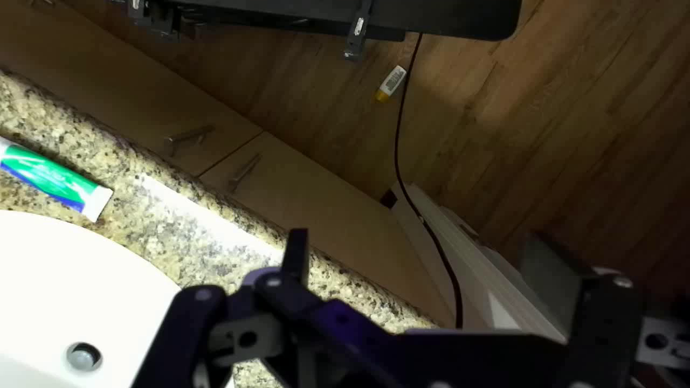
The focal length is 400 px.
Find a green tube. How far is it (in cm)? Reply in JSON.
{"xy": [48, 178], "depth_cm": 37.2}
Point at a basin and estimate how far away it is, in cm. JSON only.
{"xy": [69, 274], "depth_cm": 42.0}
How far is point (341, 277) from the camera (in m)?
0.432
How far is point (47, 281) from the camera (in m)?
0.423
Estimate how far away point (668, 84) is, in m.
1.245
